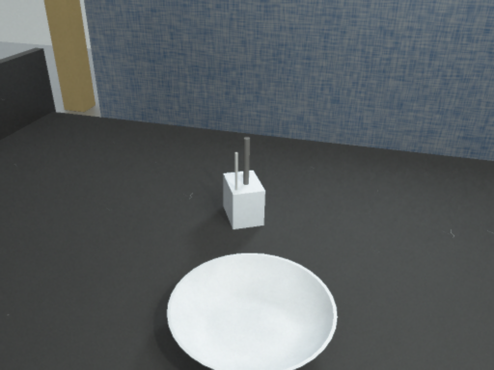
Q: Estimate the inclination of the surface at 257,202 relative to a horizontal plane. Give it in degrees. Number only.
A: 90
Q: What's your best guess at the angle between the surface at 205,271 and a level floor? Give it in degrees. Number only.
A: 51
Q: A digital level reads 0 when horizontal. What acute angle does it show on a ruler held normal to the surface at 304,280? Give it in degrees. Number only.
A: 41
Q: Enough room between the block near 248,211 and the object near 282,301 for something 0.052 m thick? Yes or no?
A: yes
